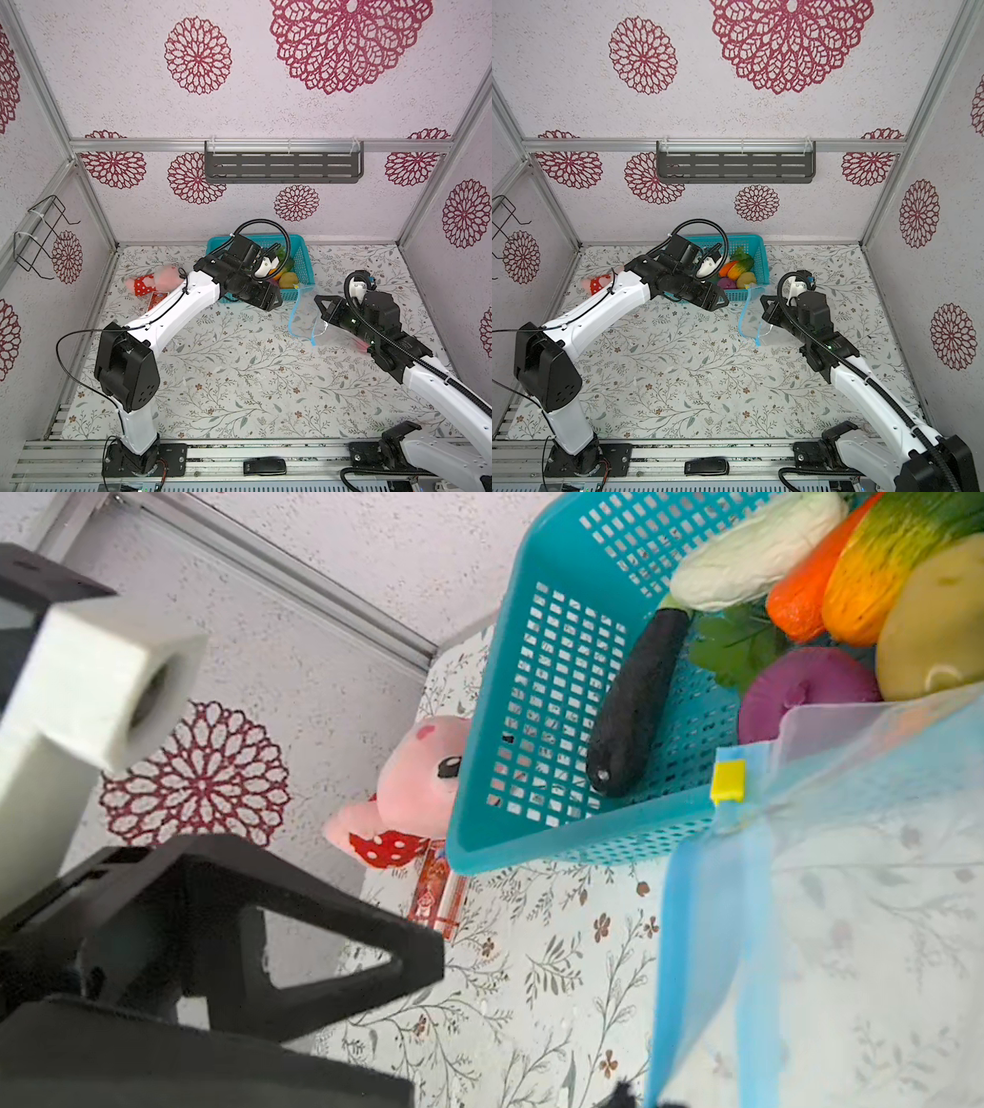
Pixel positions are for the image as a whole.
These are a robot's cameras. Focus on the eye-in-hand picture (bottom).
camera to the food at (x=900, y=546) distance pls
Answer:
~299 mm.
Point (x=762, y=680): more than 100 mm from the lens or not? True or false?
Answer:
True.
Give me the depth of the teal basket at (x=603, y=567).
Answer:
~510 mm.
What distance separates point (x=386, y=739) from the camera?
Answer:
~934 mm.
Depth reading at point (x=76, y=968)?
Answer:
~186 mm.
